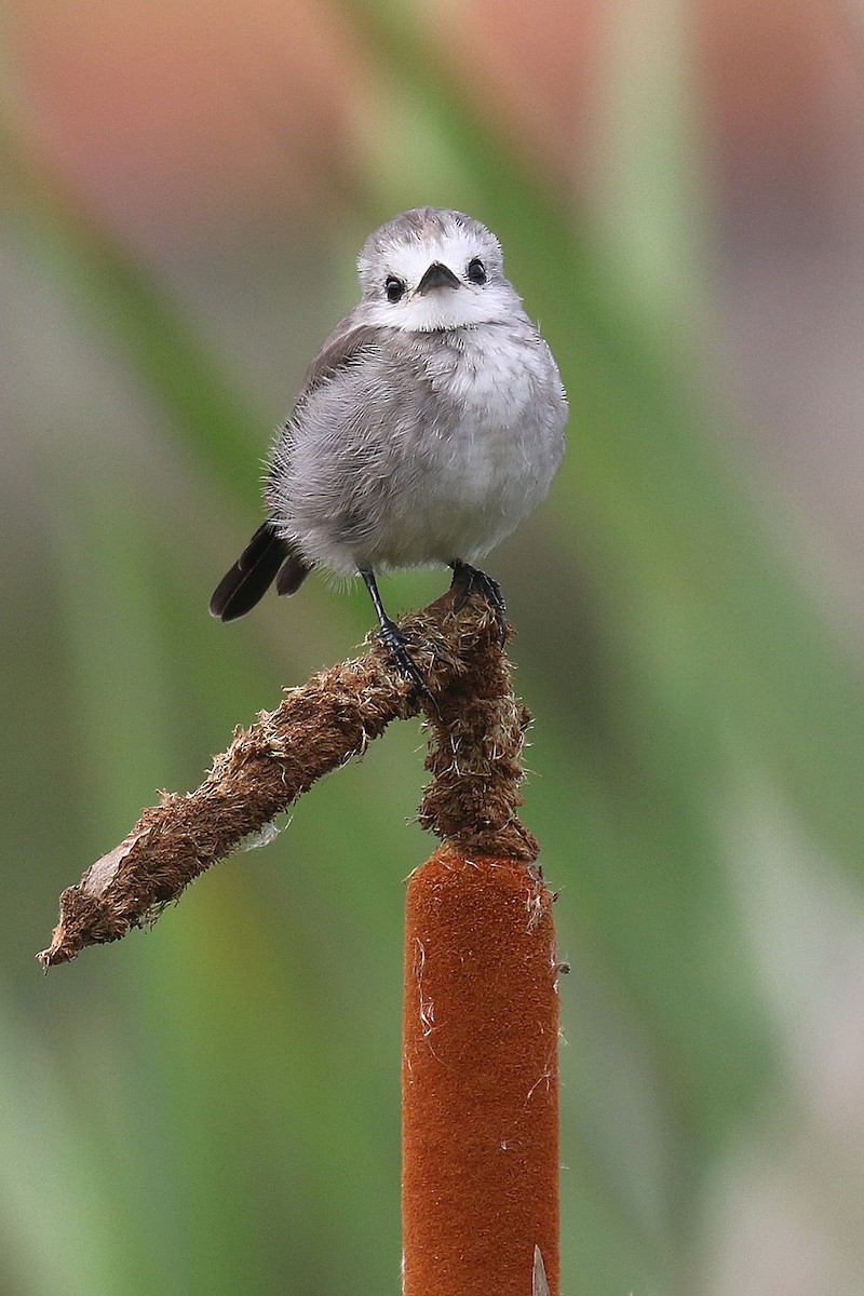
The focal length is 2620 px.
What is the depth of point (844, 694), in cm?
33.8
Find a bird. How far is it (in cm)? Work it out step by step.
Location: (413, 428)
Edge pixels: (346, 576), (494, 238)
Size in the image = sqrt((494 - 346)^2 + (576 - 238)^2) = 369 px
True size: about 5.6 cm
Distance = focal length * true size / size in the image = 2620 * 5.6 / 369 = 39.8 cm
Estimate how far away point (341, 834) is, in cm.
34.8
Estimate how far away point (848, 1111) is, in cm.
32.3
